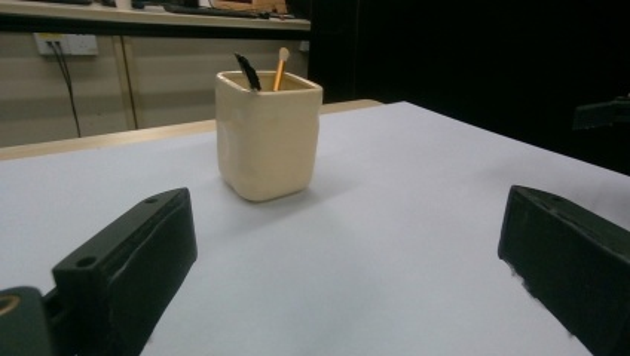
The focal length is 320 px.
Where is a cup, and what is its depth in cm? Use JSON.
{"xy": [268, 137], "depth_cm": 27.8}
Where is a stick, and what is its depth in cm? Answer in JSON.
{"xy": [280, 68], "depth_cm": 33.6}
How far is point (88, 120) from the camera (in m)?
1.27
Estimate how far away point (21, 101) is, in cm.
110.2
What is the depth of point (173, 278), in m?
0.08
